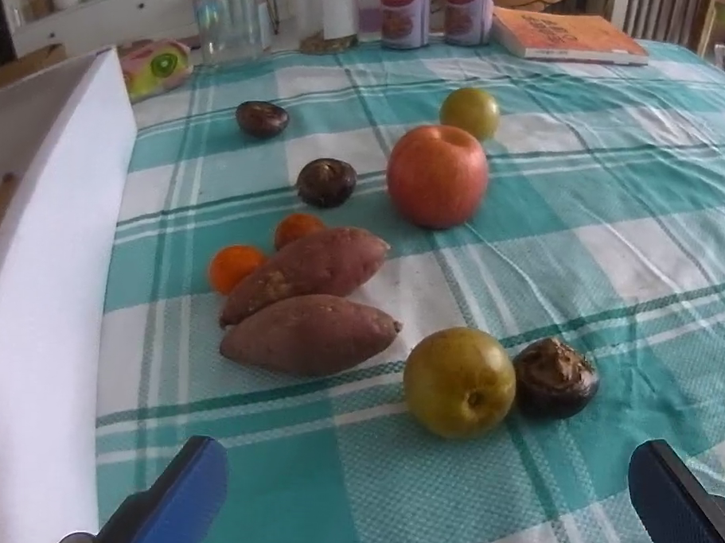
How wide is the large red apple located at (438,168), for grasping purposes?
Looks like 0.063 meters.

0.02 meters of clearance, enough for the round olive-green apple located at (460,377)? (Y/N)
N

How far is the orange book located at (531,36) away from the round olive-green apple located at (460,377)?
approx 0.543 meters

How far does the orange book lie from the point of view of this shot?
0.564 meters.

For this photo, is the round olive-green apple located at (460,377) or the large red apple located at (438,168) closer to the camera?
The round olive-green apple.

